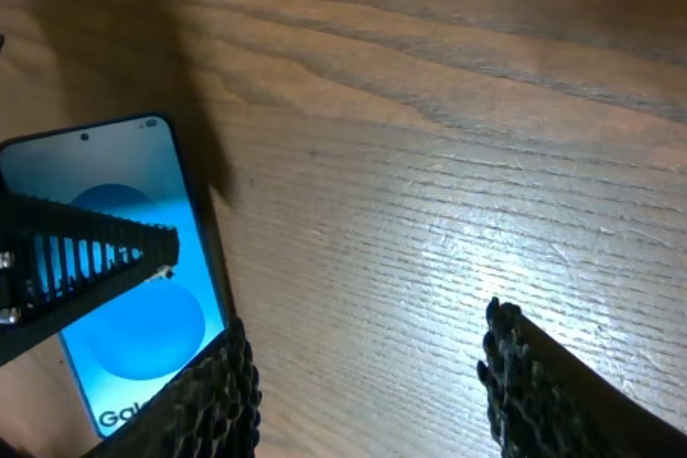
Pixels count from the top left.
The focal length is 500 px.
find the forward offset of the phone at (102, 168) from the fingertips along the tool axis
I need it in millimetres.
~126 mm
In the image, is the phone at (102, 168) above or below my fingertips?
above
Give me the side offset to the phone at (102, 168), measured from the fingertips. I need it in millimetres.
left by 110 mm
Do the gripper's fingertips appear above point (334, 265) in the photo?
no
